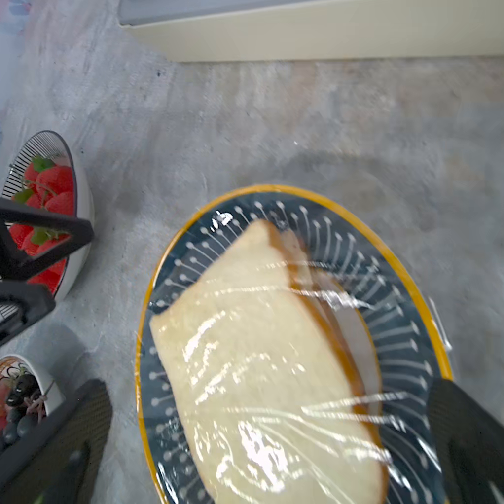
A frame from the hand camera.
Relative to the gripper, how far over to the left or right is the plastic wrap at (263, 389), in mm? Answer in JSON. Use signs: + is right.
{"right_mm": -7}
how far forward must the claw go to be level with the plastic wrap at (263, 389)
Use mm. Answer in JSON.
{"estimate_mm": 51}
